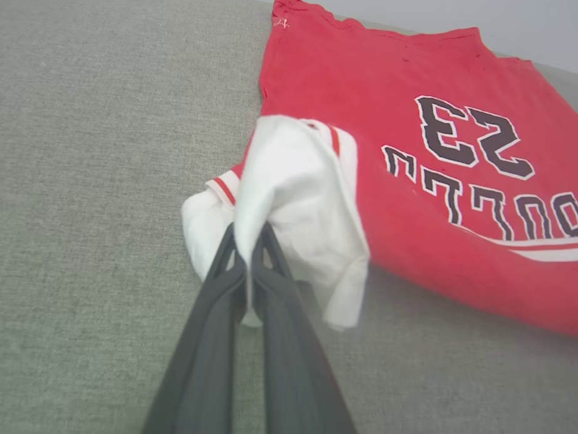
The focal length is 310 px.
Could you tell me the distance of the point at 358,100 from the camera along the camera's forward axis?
246 mm

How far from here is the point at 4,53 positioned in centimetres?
20.1

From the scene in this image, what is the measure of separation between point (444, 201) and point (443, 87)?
0.485ft

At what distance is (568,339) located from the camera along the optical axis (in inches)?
7.10

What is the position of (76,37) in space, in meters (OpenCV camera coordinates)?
(-0.176, -0.150, 0.230)

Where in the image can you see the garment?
(428, 210)

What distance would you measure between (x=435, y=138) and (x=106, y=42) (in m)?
0.275

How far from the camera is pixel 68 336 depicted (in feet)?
0.396

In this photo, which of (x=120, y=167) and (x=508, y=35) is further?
(x=508, y=35)

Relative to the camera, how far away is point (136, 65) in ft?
0.713

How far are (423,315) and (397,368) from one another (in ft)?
0.105

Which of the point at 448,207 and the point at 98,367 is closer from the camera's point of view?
the point at 98,367

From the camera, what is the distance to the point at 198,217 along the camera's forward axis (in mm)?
146

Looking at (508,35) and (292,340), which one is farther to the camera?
(508,35)

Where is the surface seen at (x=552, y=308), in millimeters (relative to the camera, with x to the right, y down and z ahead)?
(144, 50, 174)

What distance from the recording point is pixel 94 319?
126 mm

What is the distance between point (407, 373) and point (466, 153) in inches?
6.67

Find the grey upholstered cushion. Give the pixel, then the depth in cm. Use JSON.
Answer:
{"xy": [23, 210], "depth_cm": 14.1}

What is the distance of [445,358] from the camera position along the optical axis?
0.513ft
